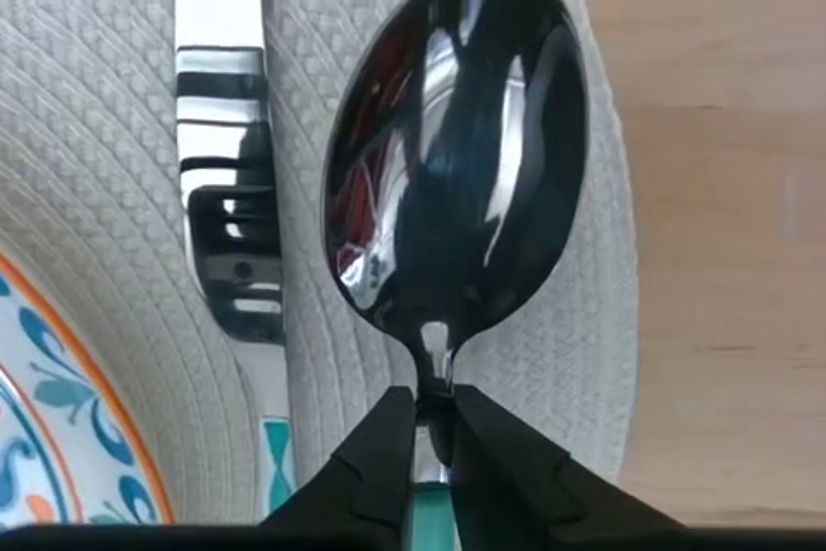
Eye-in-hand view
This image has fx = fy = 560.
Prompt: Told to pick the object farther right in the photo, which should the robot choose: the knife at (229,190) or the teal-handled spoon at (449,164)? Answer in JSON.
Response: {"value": "the teal-handled spoon"}

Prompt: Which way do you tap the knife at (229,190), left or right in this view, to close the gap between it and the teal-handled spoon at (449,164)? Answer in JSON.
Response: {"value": "right"}

